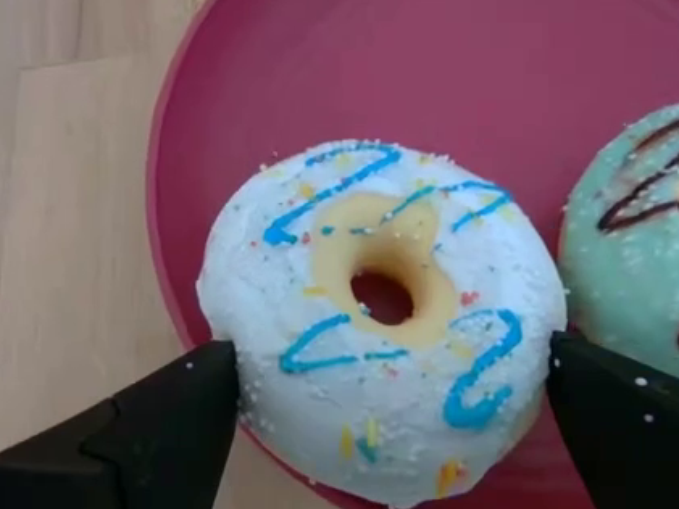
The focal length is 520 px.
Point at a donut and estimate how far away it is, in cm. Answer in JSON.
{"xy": [391, 403], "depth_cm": 8.8}
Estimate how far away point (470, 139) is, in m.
0.155
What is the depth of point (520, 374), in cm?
9.3
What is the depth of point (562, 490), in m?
0.119
